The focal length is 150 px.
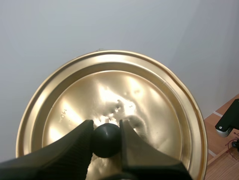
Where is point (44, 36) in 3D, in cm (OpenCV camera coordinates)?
(-16.9, -11.6, 31.3)

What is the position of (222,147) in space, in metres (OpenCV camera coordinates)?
(0.361, 0.207, 0.518)

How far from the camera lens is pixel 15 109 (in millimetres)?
342

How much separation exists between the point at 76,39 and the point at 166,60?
10.99 inches

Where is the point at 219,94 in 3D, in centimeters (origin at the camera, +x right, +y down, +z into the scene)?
(42.5, 2.4, 62.7)

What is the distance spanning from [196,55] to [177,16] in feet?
0.531

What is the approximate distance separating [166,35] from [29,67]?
37.6 centimetres

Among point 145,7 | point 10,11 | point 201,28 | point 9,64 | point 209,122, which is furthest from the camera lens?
point 209,122

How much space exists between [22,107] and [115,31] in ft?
0.966

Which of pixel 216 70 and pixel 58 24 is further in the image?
pixel 216 70

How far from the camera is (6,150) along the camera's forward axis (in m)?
0.371

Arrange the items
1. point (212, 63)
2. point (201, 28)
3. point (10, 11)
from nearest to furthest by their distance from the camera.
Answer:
point (10, 11) → point (201, 28) → point (212, 63)

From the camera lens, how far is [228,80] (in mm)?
616

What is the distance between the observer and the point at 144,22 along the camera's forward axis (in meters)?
0.393

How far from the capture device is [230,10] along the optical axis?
0.495m

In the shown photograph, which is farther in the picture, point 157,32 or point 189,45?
point 189,45

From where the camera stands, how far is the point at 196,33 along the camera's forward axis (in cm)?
47.4

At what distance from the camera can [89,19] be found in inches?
13.24

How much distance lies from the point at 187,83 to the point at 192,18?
21.6 cm

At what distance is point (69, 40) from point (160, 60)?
0.272 m

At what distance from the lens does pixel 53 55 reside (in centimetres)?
33.4

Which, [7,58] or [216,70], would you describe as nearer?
[7,58]

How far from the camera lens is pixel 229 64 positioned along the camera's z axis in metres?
0.585
